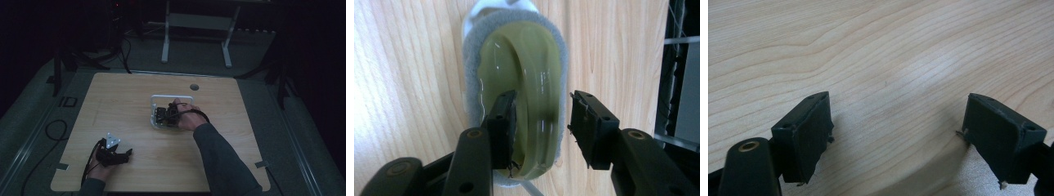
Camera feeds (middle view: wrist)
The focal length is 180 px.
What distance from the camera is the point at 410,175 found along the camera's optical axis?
0.051 metres

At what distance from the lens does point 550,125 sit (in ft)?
0.317

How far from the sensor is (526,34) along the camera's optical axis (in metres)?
0.092

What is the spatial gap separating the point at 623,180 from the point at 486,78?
3.55 inches

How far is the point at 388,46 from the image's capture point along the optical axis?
121 mm

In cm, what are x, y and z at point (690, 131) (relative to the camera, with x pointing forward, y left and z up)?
(137.8, -127.5, -26.0)

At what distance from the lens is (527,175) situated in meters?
0.106

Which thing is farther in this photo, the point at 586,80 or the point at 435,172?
the point at 586,80

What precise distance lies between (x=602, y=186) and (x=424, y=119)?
0.295 m

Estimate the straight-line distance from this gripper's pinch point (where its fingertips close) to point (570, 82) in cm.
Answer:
11.5

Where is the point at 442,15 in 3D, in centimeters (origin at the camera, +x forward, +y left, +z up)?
(13.4, 6.4, 6.2)

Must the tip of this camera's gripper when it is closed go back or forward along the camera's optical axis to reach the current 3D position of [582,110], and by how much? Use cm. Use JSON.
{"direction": "back", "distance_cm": 2.3}

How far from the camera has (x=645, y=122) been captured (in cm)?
33.4

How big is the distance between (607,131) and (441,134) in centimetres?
13.1

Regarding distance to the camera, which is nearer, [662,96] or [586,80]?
[586,80]

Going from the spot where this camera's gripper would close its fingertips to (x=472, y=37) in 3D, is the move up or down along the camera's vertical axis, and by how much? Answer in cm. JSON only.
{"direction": "up", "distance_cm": 4.4}

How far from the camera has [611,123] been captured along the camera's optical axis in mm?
73

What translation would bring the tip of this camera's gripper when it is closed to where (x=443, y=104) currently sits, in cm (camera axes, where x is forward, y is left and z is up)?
(3.4, 7.8, 0.1)

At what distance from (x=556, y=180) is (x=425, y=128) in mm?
176

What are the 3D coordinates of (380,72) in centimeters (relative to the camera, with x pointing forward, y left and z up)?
(12.1, 10.1, 1.8)

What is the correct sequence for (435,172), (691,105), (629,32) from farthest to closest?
(691,105) > (629,32) > (435,172)

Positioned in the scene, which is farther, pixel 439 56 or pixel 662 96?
pixel 662 96

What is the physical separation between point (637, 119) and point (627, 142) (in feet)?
0.984

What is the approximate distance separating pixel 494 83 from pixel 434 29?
6.8cm

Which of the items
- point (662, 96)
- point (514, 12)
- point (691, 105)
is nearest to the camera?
point (514, 12)

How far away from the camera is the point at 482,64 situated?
11.3 centimetres

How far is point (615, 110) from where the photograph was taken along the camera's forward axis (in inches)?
10.82
